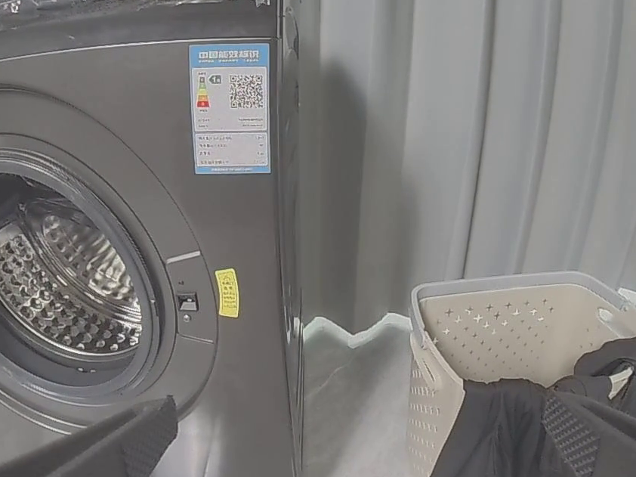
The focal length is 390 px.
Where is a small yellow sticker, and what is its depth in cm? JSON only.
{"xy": [227, 292], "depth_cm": 37.2}
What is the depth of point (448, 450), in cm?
44.4
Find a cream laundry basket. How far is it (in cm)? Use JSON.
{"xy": [496, 329], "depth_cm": 70.5}
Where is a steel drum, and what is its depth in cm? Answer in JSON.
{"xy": [60, 273], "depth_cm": 59.3}
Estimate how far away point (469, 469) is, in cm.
42.2
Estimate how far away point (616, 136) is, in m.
0.993
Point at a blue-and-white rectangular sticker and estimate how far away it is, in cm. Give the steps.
Pixel: (232, 106)
Edges: (229, 44), (231, 175)
Apparent span = sqrt((231 - 229)**2 + (175 - 44)**2) = 131 px
Real span ~ 11.1 cm
Distance = focal length * real span / apparent span = 390 * 11.1 / 131 = 33.0 cm
